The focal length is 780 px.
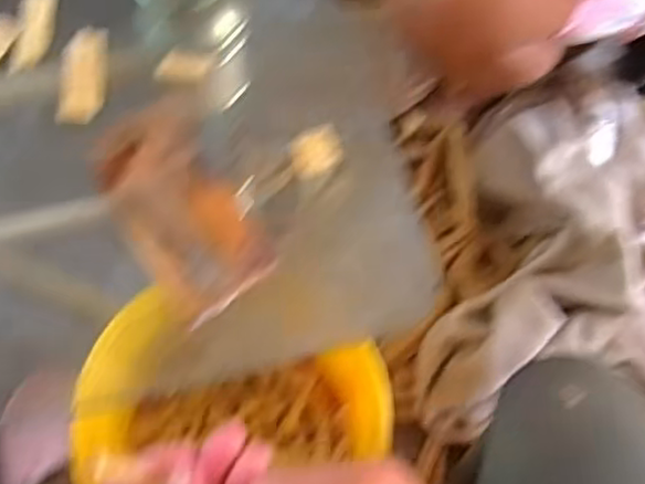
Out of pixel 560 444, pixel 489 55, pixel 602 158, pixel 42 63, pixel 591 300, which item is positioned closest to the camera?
pixel 560 444

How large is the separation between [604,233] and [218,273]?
0.46 metres

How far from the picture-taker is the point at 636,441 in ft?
1.37

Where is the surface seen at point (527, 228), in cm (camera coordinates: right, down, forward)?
(23.9, -1.7, 91.5)

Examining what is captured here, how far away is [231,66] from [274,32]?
0.24 m

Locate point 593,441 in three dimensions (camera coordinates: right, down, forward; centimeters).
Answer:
(14.1, 10.4, 41.7)

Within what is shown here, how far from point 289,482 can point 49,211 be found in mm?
637

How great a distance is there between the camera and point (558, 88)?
0.93 meters

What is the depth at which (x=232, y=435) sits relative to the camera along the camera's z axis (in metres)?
0.35

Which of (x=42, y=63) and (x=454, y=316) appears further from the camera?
(x=454, y=316)

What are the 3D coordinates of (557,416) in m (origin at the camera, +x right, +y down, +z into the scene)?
(0.127, 0.094, 0.430)

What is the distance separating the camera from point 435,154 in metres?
0.94

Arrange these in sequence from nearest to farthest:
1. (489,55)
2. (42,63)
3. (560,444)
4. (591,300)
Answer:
(560,444) < (42,63) < (489,55) < (591,300)

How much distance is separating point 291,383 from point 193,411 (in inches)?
4.08

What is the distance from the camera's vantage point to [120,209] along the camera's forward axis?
1.499ft

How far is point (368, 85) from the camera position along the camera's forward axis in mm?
896

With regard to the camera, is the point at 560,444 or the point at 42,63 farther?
the point at 42,63

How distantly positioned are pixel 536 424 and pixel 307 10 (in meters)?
0.59

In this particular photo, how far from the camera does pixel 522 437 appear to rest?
440 mm

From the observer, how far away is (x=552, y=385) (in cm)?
43.8

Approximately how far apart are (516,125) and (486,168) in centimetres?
6.0

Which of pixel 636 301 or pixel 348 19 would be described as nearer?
pixel 636 301

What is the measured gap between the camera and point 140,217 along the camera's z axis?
45.3cm
